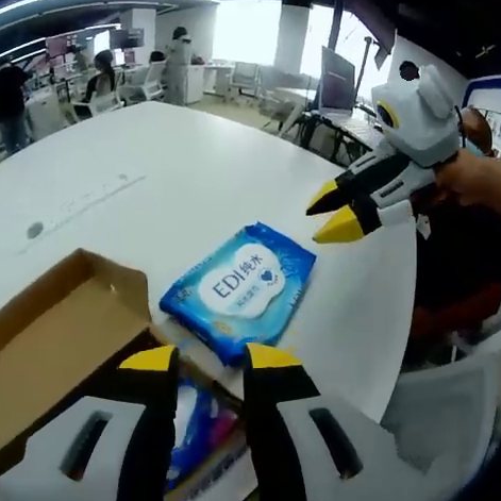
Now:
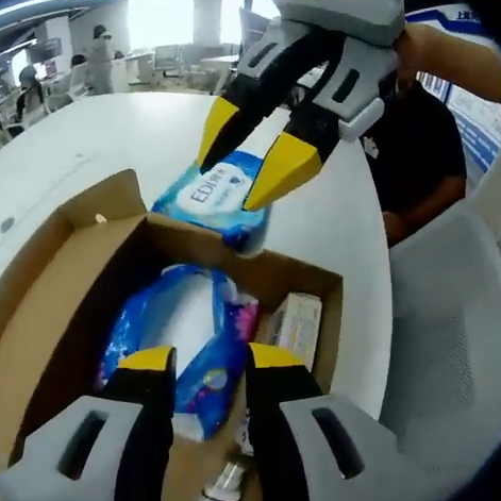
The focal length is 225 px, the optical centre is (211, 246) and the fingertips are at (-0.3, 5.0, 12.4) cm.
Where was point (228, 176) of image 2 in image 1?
[262, 267]
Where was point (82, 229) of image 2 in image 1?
[99, 282]
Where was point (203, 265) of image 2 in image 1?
[195, 380]
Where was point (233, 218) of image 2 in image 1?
[248, 326]
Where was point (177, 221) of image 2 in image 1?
[181, 334]
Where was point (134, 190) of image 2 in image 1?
[142, 298]
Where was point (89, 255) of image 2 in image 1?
[96, 326]
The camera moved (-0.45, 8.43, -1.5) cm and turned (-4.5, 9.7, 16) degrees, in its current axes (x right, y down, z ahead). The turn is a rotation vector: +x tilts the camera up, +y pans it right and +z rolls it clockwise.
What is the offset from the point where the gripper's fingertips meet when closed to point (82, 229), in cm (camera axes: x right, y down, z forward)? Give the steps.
In image 1: (99, 282)
Lens distortion: too large to triangulate
Depth by eye ≈ 23.5 cm
Right of the camera ≈ -15.3 cm
Down from the camera ≈ -2.1 cm
Offset = (right, down, depth) - fingertips = (-15.3, -2.1, 23.5) - (-0.3, 5.0, 12.4) = (-15.0, -7.1, 11.1) cm
Between the fingers? no
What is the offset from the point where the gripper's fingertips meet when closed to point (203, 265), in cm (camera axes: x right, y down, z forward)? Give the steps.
In image 1: (195, 380)
Lens distortion: too large to triangulate
Depth by eye ≈ 17.8 cm
Right of the camera = (x - centre x) × depth / focal length = (203 - 211) × 17.8 / 225 = -0.6 cm
Down from the camera = (y - centre y) × depth / focal length = (265 - 246) × 17.8 / 225 = 1.5 cm
Offset = (right, down, depth) - fingertips = (-0.6, 1.5, 17.8) - (-0.3, 5.0, 12.4) = (-0.3, -3.5, 5.4) cm
Between the fingers? no
